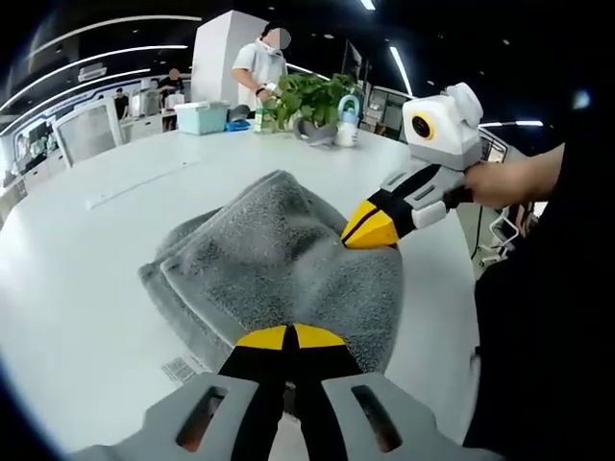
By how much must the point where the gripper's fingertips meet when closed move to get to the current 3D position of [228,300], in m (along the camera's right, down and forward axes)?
(-0.043, -0.006, 0.001)

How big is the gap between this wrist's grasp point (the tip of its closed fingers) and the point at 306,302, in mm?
13

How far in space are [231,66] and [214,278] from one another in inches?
134.32

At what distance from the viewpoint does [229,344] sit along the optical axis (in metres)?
0.103

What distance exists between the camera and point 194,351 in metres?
0.105

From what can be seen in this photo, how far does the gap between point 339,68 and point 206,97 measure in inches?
116.82

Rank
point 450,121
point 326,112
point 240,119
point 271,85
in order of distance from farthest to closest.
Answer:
point 271,85
point 240,119
point 326,112
point 450,121

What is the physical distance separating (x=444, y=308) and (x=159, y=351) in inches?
10.35

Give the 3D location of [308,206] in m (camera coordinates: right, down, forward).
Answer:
(0.011, -0.026, 0.201)

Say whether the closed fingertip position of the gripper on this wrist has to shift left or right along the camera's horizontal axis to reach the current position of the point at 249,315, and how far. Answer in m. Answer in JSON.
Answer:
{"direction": "left", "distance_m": 0.028}

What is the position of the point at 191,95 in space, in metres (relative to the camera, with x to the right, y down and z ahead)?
(-1.913, -2.491, 2.693)

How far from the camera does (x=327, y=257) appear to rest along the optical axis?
16.1cm

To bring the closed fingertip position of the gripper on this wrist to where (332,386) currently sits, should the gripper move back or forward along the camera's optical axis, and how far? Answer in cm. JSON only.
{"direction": "back", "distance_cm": 7.1}

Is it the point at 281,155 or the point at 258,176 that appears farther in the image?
the point at 281,155

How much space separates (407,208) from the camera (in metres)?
0.155

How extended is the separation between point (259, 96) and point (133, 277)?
1.420 metres

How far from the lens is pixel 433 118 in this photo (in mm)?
127

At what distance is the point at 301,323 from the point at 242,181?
272 mm

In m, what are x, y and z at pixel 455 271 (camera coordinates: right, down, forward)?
(0.217, 0.053, 0.214)

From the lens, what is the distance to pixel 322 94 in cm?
59.2

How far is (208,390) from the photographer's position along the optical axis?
47 mm

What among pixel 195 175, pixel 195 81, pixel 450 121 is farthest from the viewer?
pixel 195 81

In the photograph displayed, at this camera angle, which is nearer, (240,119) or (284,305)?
(284,305)

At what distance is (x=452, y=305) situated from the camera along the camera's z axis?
0.166 m

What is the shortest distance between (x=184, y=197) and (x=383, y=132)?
6695 mm

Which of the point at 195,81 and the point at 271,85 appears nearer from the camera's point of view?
the point at 271,85

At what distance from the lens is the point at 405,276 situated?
0.199 metres
